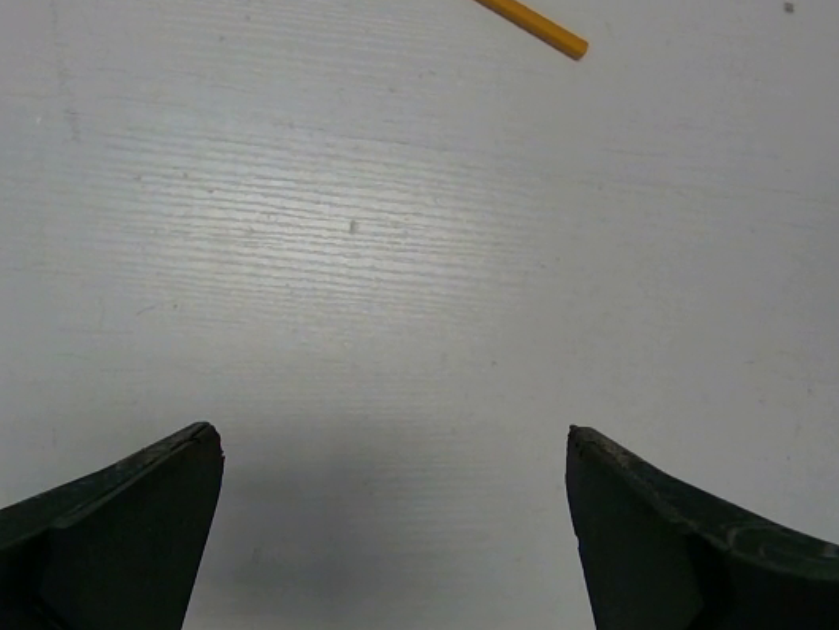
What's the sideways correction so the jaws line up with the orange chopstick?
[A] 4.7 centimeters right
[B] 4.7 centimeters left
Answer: [A]
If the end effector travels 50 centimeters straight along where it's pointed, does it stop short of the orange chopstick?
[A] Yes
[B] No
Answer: [B]
